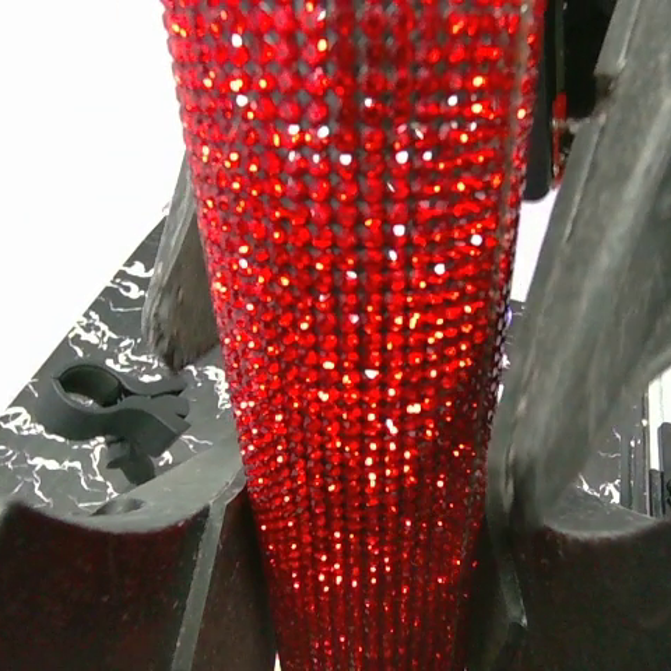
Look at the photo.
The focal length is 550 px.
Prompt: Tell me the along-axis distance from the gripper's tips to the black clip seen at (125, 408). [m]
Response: Approx. 0.123 meters.

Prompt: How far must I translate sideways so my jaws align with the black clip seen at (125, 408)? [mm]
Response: 173 millimeters left.

